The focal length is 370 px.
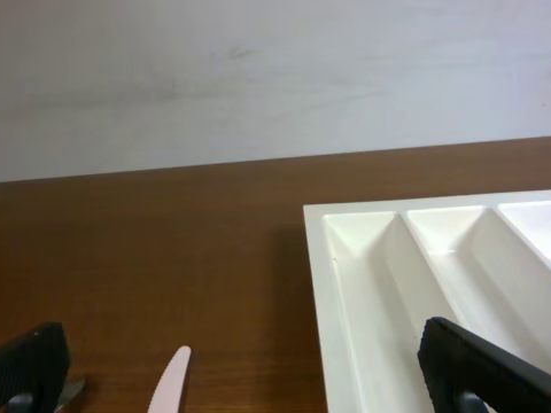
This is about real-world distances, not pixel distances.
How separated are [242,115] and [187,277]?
0.30m

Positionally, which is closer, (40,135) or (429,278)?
(429,278)

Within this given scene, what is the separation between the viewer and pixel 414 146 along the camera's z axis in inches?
24.41

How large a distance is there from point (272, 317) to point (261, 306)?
16mm

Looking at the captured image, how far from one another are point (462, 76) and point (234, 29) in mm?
341

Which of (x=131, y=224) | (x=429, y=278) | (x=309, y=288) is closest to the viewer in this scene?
(x=429, y=278)

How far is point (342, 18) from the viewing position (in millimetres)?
528

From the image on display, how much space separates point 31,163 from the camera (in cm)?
60.4

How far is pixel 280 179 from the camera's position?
0.55 meters

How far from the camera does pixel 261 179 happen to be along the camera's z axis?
1.827 feet

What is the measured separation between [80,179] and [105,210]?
0.480 ft

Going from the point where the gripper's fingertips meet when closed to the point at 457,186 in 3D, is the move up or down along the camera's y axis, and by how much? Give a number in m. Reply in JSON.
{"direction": "up", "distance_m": 0.060}

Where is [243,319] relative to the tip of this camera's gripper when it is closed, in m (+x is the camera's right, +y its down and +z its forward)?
(-0.019, 0.064, 0.226)

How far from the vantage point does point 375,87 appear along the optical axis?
57.4 centimetres

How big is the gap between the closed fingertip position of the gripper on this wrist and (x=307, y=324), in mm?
231

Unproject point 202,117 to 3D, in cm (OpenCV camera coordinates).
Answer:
(-11.6, -14.1, 58.3)

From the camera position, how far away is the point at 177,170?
60.6 centimetres

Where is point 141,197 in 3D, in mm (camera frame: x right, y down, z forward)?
(-196, -13, 533)

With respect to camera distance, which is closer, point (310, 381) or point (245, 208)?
point (310, 381)

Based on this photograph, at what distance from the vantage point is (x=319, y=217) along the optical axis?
36.7 cm

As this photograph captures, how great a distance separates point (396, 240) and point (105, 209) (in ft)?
1.26

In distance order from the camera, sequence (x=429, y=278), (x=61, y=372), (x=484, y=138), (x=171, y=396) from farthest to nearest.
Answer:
(x=484, y=138) > (x=429, y=278) > (x=171, y=396) > (x=61, y=372)

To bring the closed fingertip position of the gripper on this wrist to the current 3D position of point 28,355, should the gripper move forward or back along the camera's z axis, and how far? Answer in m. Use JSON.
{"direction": "back", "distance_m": 0.020}

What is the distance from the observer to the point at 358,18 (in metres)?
0.53

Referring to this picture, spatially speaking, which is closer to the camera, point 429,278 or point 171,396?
point 171,396

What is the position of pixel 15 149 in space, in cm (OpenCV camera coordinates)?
(-43.8, -9.6, 59.2)
